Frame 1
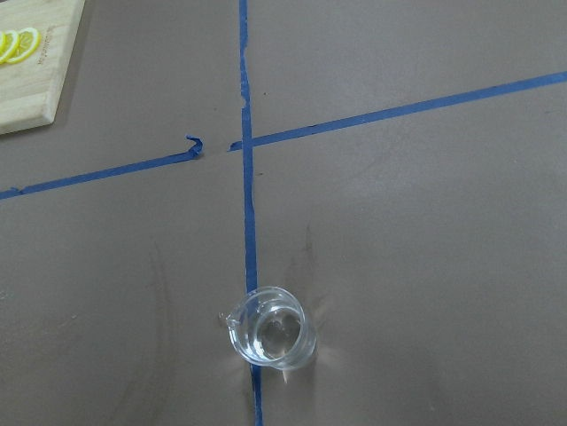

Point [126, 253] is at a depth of thirty-eight centimetres.
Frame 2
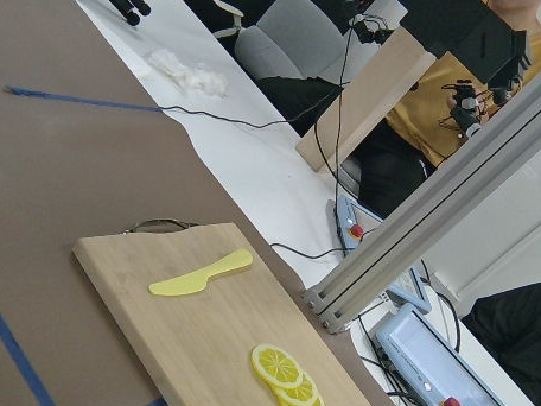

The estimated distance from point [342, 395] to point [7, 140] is forty-five centimetres.
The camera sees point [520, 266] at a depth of two hundred thirty-seven centimetres.
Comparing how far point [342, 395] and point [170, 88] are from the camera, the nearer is point [342, 395].
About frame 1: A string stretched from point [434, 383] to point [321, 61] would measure thirty-two centimetres.
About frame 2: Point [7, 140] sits fifty-nine centimetres from the camera.
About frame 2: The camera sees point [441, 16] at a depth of one hundred twenty-one centimetres.
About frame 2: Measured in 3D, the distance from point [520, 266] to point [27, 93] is two hundred twenty-four centimetres.
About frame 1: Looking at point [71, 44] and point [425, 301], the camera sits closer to point [425, 301].
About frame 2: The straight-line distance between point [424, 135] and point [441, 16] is forty-eight centimetres.
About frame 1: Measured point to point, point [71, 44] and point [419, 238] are fifty centimetres apart.
